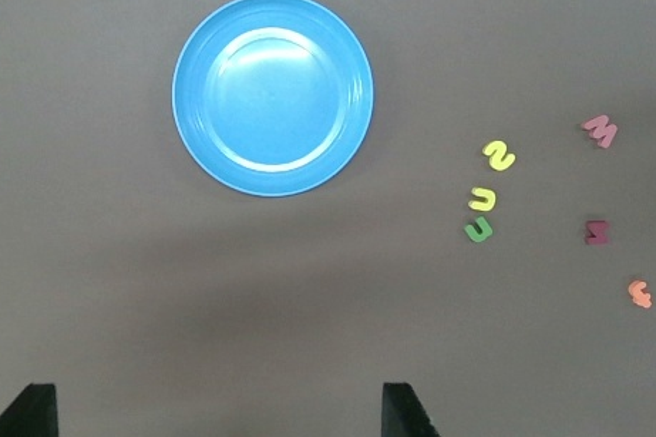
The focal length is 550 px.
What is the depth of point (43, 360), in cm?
60.8
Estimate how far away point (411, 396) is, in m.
0.138
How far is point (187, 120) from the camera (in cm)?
54.9
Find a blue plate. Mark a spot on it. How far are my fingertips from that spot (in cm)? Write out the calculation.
Where the fingertips would meet: pixel (221, 395), depth: about 16.4 cm
Blue plate: pixel (272, 80), depth: about 55.6 cm
Ahead = object depth - fingertip depth = 55.6 - 16.4 = 39.2 cm
Right of the fingertips: about 2.7 cm
Down from the fingertips: about -17.0 cm
Total distance = sqrt(ahead^2 + right^2 + down^2) = sqrt(39.2^2 + 2.7^2 + (-17.0)^2) = 42.8 cm
